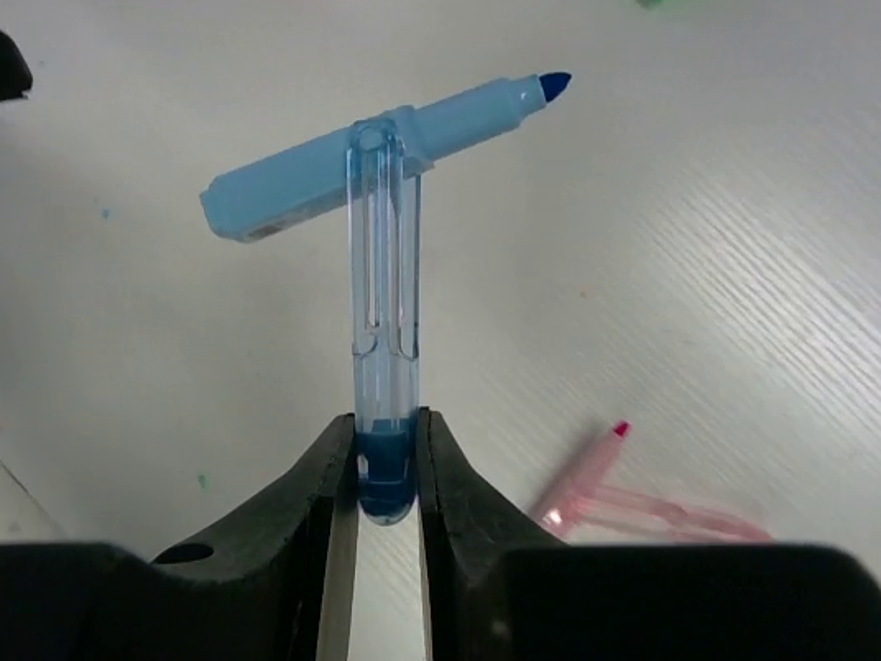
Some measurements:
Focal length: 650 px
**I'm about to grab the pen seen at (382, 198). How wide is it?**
1.4 cm.

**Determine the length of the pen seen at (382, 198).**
8.4 cm.

